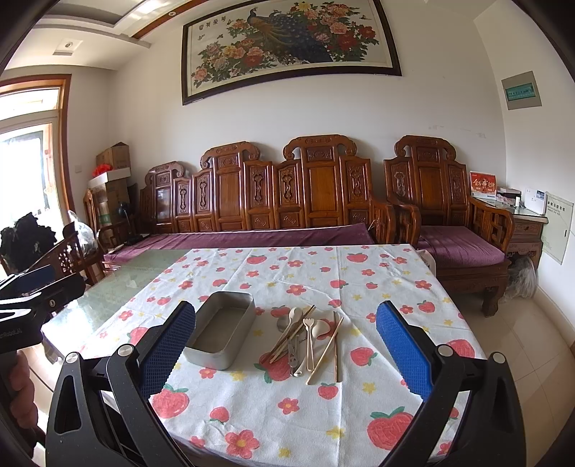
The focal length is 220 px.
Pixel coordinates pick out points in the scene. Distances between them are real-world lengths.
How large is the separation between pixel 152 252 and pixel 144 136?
1461 millimetres

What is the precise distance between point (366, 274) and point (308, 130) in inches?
47.69

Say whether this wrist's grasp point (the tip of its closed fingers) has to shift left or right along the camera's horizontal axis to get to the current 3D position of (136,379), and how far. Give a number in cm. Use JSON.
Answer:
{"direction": "left", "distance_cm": 5.6}

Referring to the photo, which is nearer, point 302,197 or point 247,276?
point 247,276

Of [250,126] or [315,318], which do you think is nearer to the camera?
[315,318]

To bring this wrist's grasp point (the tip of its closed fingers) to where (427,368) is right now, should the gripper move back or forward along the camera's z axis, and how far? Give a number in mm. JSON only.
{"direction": "back", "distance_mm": 71}

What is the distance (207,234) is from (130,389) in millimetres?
1702

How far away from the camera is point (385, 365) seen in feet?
1.128

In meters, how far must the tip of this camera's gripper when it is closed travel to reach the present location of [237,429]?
0.298

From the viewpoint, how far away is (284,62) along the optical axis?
1.274 metres

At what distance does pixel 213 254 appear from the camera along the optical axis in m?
0.948

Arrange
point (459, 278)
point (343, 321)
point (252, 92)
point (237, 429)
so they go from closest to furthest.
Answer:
1. point (237, 429)
2. point (343, 321)
3. point (459, 278)
4. point (252, 92)

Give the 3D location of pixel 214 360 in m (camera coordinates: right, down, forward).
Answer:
(-0.136, 0.223, 0.361)

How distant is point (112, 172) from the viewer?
1552 millimetres

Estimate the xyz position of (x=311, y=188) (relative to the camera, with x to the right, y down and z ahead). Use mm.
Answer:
(174, -376, 1512)

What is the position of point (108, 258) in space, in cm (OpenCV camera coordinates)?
(-145.9, 13.1, 138.3)

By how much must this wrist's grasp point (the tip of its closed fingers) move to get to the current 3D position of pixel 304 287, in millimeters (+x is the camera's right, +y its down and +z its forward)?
(53, 95, 514)

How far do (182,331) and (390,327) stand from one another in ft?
0.337

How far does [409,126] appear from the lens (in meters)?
1.280

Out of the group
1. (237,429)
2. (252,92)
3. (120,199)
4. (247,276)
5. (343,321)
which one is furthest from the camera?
(120,199)

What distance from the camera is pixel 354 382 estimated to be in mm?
322

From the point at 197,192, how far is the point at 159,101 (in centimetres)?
107.7

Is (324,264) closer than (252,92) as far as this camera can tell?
Yes

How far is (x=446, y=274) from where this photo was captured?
85.1 centimetres

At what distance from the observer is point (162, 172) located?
176.0 centimetres

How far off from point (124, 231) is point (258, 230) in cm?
129.2

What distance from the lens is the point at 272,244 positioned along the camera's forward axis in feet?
4.246
